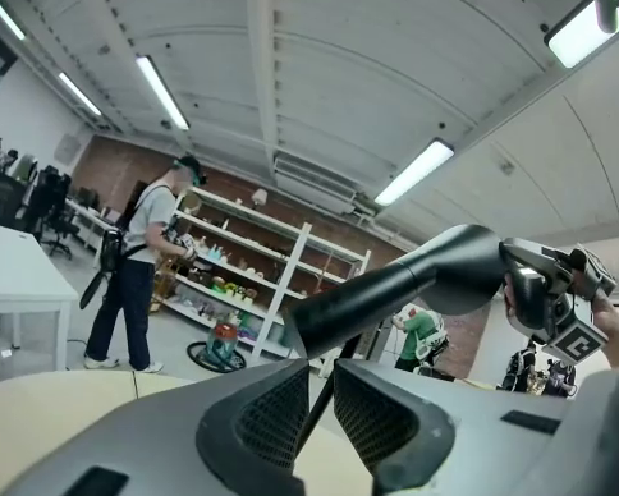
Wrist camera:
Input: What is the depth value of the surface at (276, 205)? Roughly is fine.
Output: 336 cm
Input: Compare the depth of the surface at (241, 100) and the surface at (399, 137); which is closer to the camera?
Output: the surface at (399, 137)
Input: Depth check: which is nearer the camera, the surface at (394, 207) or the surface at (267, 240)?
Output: the surface at (394, 207)
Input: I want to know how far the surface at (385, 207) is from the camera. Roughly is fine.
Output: 276 cm
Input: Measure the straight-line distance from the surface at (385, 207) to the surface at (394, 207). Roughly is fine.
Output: 17 cm
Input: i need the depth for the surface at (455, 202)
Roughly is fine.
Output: 210 cm
